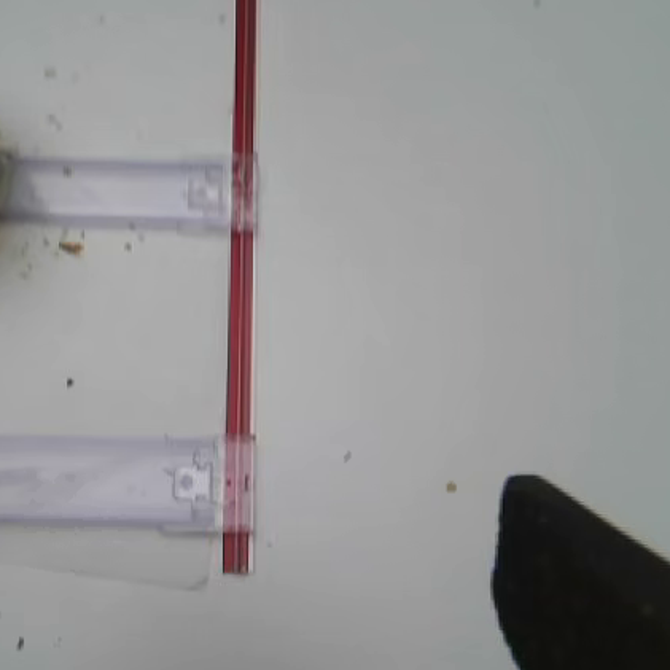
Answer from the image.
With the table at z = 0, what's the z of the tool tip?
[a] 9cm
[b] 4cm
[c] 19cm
[c]
